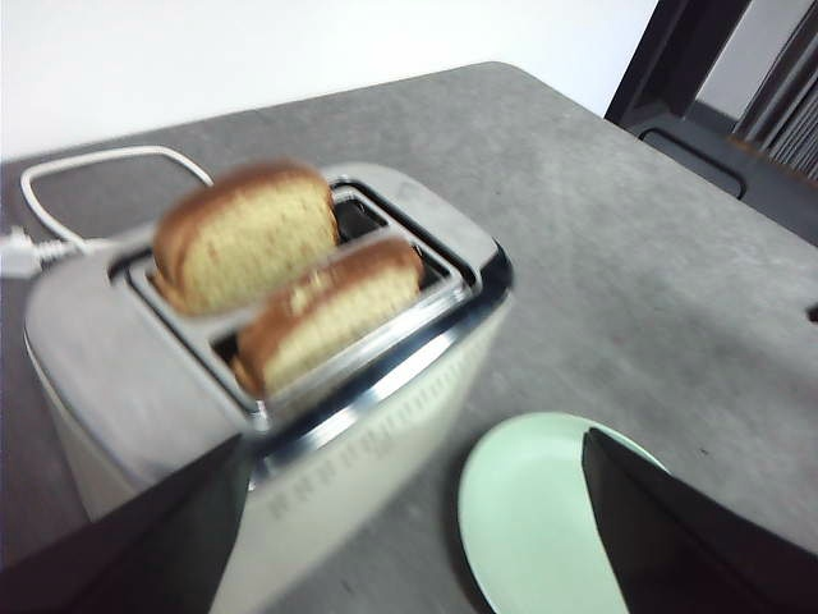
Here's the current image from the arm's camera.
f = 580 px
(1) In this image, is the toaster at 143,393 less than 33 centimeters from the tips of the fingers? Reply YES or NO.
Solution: YES.
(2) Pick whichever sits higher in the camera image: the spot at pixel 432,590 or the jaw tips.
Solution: In the camera image, the jaw tips appear higher than the spot at pixel 432,590.
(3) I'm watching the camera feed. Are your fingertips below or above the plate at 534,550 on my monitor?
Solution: The fingertips appear above the plate at 534,550 in the 2D image.
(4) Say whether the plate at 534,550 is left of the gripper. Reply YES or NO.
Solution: NO.
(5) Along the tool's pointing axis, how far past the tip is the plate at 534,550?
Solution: 23.3 centimeters ahead.
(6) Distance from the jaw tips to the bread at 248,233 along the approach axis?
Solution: 18.4 centimeters ahead.
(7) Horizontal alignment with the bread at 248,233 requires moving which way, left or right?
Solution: My answer: left.
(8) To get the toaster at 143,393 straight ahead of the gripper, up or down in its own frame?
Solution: You'd move down.
